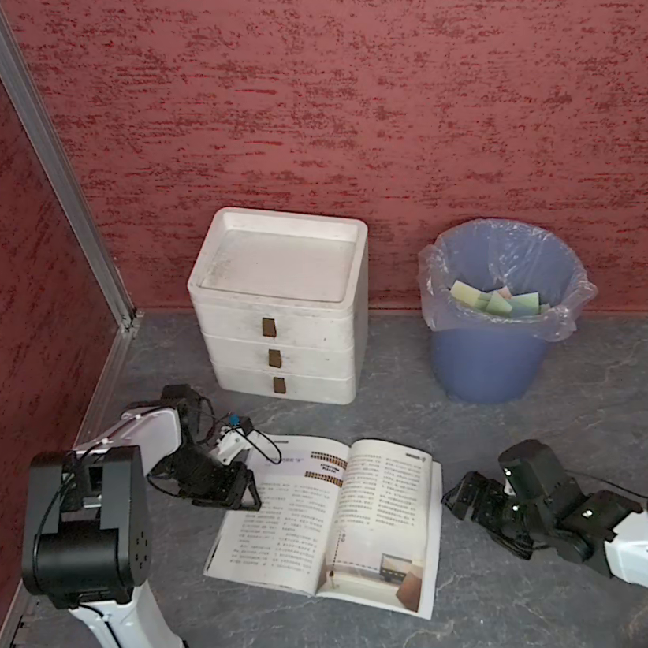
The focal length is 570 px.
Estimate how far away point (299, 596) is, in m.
0.853
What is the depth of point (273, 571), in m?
0.860
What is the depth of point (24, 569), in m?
0.489
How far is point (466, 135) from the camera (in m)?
0.955
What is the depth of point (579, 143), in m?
0.965
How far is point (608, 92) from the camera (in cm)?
89.9
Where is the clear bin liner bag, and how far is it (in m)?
(478, 255), 1.006 m
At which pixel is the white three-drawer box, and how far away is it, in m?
(281, 301), 0.907 m
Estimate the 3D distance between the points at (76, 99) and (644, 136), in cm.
92.8
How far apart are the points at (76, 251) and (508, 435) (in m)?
0.888
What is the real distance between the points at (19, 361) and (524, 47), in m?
0.914
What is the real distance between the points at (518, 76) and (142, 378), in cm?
86.4
